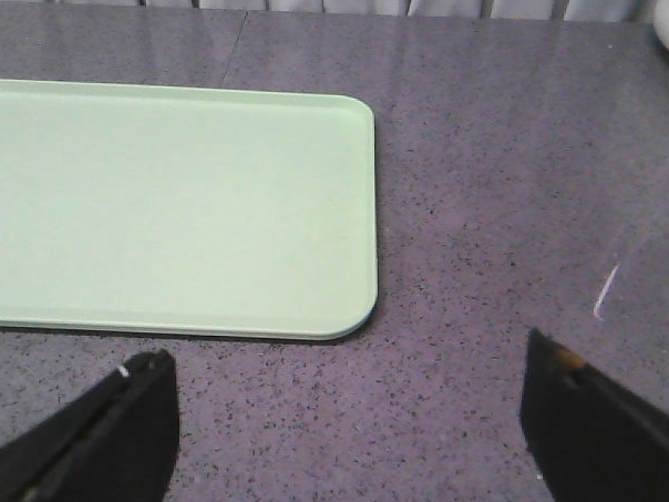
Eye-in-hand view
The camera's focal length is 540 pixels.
The surface at (323, 178) and the surface at (377, 200) sit about 2 inches from each other.
The segment joining the surface at (476, 29) and the surface at (604, 260) has a length of 14 inches.
The z-distance from the camera to the surface at (237, 227) is 15 inches.
For the surface at (538, 297) versus the surface at (323, 178), the deeper object is the surface at (323, 178).
In this image, the depth of the surface at (604, 260) is roughly 14 inches.
distance from the surface at (237, 227) to the surface at (538, 297) is roughly 8 inches
Measured from the camera, the closer of the surface at (377, 200) and the surface at (635, 347) is the surface at (635, 347).
The surface at (476, 29) lies at roughly 25 inches from the camera.
